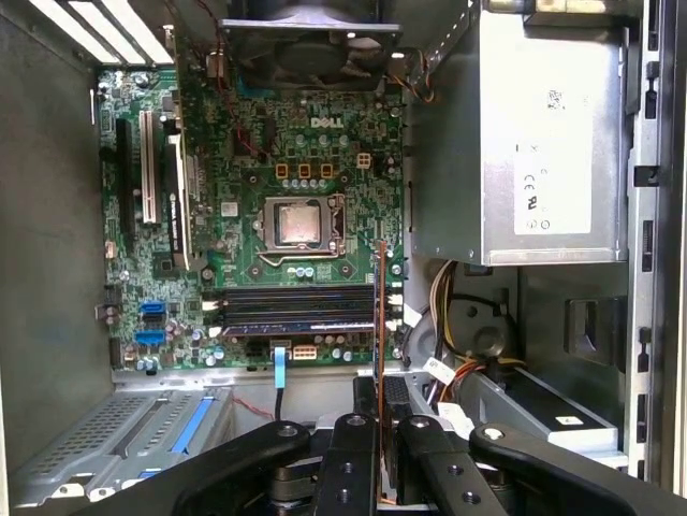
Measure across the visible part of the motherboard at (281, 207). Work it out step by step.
Actual size: about 24.4 cm
Edge pixels: (103, 207), (402, 207)
Size in pixels = 402 - 103 = 299 px
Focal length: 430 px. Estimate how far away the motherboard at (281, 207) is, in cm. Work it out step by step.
Distance from the camera = focal length * actual size / size in pixels = 430 * 24.4 / 299 = 35.1 cm
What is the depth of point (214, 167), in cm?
34.0
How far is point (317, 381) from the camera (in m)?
0.380
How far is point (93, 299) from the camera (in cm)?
32.6
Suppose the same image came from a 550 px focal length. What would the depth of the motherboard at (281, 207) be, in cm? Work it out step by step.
Distance from the camera = focal length * actual size / size in pixels = 550 * 24.4 / 299 = 44.9 cm
